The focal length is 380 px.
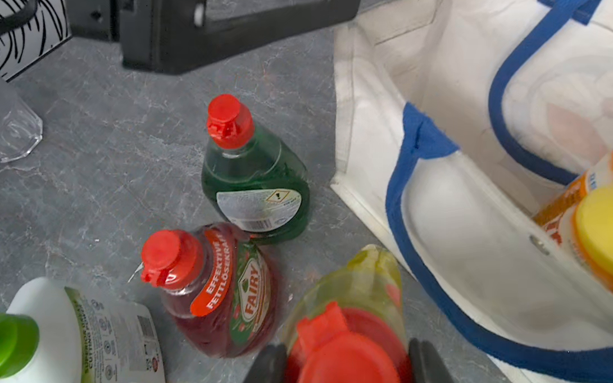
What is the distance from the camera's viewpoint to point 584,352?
200 millimetres

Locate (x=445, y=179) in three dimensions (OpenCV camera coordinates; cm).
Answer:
(9.6, -0.8, 24.9)

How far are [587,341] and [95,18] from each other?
269 millimetres

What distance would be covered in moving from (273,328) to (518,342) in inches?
8.56

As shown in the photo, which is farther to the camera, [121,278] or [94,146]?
[94,146]

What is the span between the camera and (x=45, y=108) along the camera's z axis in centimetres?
51.9

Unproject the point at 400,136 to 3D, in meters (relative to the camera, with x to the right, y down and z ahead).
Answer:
(0.068, -0.037, 0.258)

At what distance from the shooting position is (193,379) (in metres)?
0.388

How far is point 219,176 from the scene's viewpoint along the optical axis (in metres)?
0.289

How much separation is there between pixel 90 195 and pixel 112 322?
0.196 metres

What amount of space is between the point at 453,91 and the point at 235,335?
0.952 ft

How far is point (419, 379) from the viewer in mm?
83

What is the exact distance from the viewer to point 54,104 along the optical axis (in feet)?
1.704

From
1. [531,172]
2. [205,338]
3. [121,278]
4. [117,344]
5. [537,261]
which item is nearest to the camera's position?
[537,261]

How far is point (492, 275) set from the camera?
272mm

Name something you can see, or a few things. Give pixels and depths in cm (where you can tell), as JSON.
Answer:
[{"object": "off-white shopping bag", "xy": [459, 220], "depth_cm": 26.6}, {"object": "yellow-green bottle", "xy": [366, 278]}]

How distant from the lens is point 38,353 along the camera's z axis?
0.810 ft

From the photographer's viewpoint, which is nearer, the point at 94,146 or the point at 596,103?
the point at 596,103
